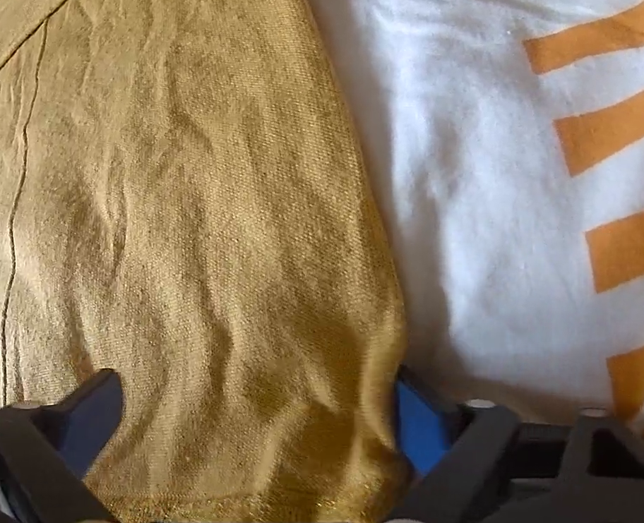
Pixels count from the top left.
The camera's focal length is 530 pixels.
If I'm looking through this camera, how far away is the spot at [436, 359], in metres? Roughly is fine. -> 0.13 m
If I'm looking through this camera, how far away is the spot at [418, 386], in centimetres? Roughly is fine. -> 12 cm
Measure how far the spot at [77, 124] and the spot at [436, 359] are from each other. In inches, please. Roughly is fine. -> 8 in
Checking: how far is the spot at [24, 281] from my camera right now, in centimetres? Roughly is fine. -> 22 cm
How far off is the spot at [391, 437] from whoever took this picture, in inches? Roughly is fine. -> 5 in
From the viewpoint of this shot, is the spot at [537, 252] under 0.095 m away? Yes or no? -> no
